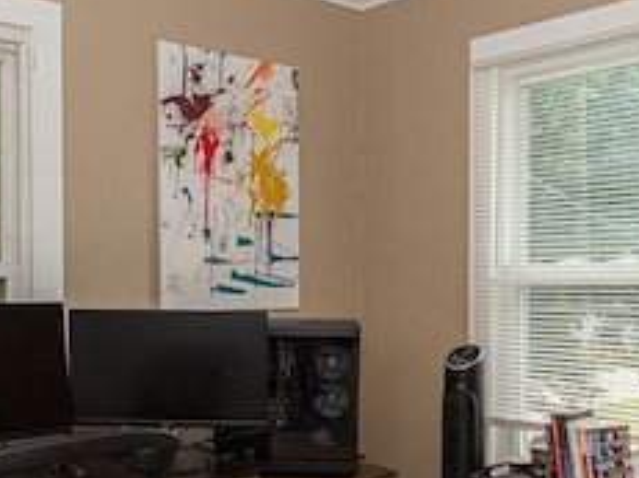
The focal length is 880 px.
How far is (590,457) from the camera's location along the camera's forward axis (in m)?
2.67

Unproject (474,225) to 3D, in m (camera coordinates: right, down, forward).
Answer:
(0.59, -0.05, 3.44)

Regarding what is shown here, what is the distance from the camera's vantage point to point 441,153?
359 centimetres

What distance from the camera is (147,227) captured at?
10.4 ft

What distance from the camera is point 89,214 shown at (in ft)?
9.86

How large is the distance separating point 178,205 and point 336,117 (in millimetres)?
939

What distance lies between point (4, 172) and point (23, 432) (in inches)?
35.1

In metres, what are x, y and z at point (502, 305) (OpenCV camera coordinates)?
(0.69, 0.26, 3.38)

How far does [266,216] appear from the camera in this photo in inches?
138

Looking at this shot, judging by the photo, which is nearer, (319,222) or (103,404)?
(103,404)

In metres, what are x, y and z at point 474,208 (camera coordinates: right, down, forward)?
(0.59, -0.11, 3.44)

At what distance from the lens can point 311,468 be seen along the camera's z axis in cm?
299

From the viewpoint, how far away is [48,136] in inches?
114

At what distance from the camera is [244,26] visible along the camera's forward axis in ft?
11.5

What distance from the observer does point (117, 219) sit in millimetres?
3076

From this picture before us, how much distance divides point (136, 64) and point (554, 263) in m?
1.67

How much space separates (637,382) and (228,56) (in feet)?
6.23

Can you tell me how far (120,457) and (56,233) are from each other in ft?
4.17

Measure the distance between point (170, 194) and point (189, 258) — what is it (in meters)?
0.24

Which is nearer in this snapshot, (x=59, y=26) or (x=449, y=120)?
(x=59, y=26)
